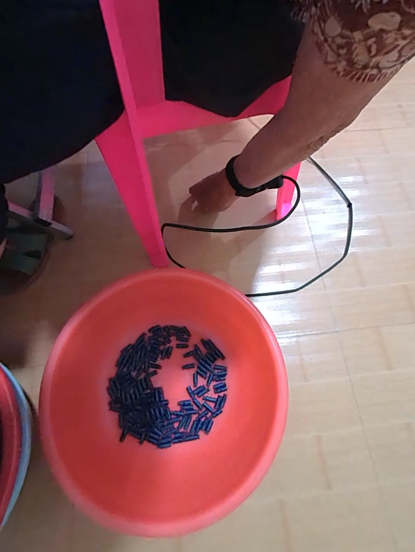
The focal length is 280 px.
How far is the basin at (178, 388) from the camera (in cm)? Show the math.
Opposite edges: (163, 270), (163, 535)
Physical span ≈ 44.1 cm
Apparent span = 535 - 270 = 265 px
Distance = focal length · physical span / apparent span = 280 · 44.1 / 265 = 46.6 cm
